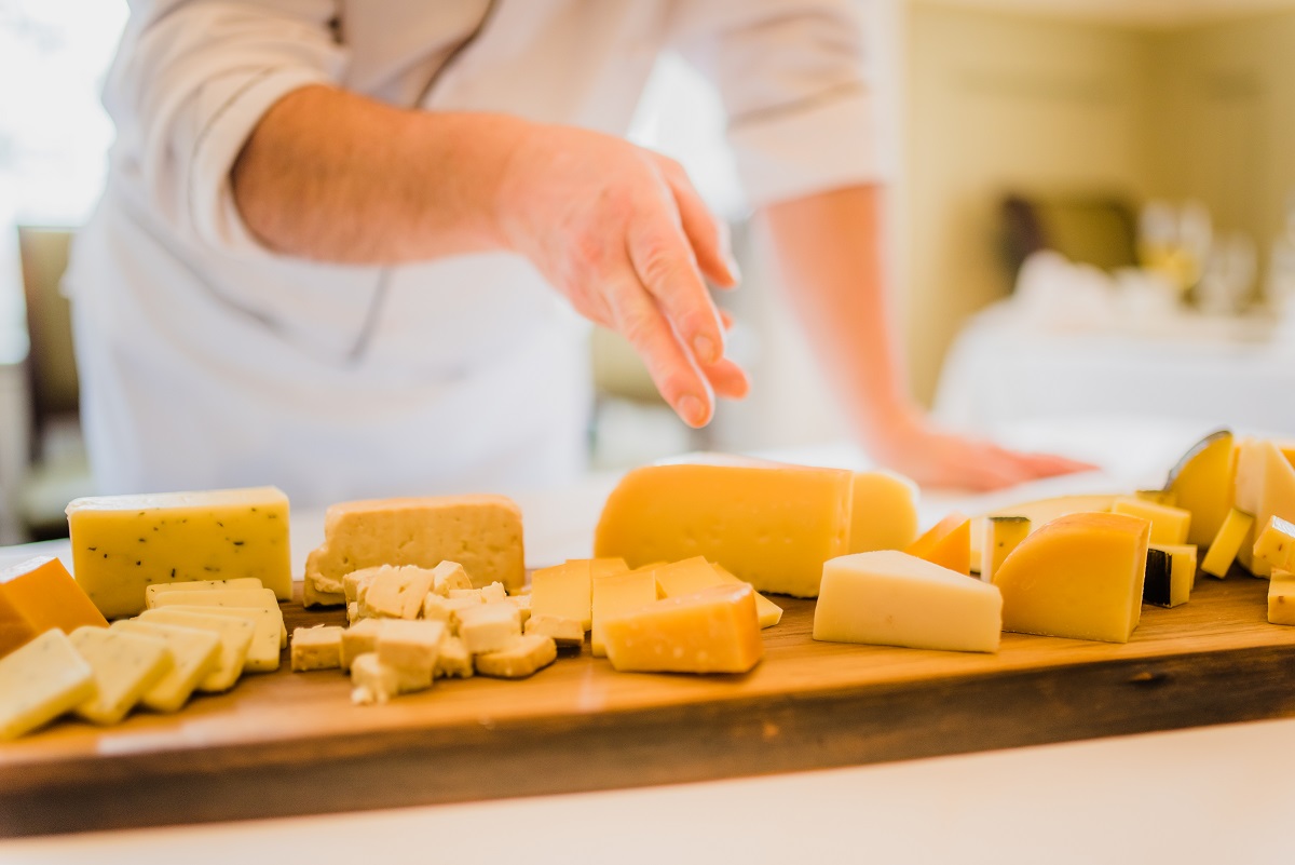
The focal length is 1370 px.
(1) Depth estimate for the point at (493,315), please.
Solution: 109.8 cm
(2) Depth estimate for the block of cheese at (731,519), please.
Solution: 74.6 cm
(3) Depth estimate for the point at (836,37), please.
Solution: 111.2 cm
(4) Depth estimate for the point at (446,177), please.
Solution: 76.3 cm
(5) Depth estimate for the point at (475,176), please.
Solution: 75.0 cm
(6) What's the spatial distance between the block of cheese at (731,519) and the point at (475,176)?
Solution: 23.4 cm
